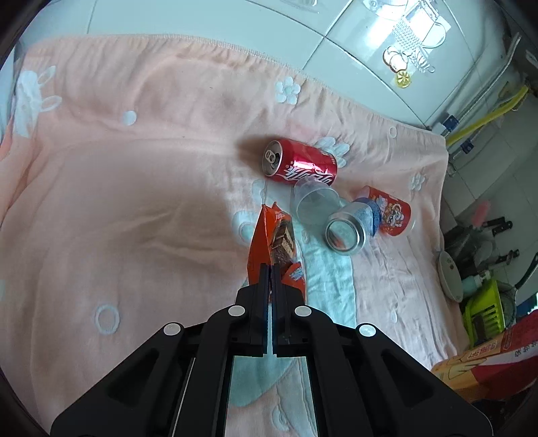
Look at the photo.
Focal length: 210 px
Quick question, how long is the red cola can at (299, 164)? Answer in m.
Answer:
0.118 meters
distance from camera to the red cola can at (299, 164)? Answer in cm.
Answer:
27.9 centimeters
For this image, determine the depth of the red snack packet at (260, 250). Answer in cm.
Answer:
14.0 centimeters
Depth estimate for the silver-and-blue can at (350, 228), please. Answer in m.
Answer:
0.253 meters
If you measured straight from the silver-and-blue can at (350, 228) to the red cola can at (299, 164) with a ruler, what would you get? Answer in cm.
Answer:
11.0 centimeters
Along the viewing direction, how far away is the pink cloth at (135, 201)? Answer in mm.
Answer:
186 millimeters
